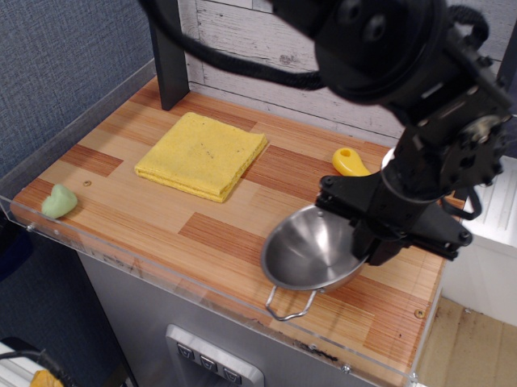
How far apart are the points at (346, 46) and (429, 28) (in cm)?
2.9
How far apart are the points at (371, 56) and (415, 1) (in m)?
0.021
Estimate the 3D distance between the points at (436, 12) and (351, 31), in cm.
3.3
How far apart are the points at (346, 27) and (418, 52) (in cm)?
2.8
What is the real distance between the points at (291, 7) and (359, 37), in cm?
2.3
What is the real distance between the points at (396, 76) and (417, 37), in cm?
1.4
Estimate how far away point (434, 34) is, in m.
0.158
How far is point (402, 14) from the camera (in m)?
0.153
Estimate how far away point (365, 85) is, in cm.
16.9
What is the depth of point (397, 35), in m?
0.157
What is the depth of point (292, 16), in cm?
15.3
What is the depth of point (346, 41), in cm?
14.8
